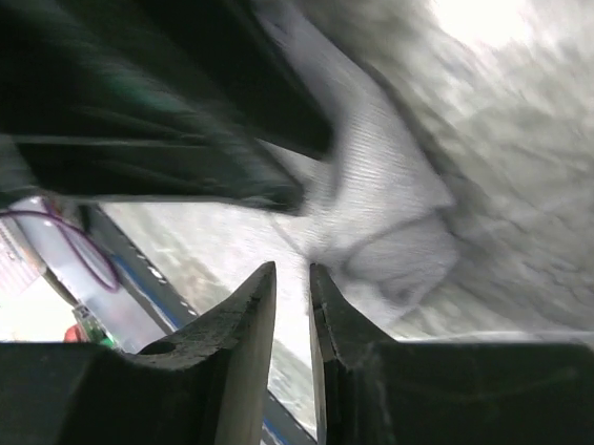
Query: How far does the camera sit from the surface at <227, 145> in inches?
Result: 4.4
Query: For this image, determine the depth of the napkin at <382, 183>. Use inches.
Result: 5.4
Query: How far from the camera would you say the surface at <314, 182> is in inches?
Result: 6.3
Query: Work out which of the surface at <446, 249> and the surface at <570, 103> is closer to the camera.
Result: surface at <570, 103>
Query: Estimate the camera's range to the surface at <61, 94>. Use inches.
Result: 4.1
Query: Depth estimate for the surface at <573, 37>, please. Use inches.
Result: 3.3
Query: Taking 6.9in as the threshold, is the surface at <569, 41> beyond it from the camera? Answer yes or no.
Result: No
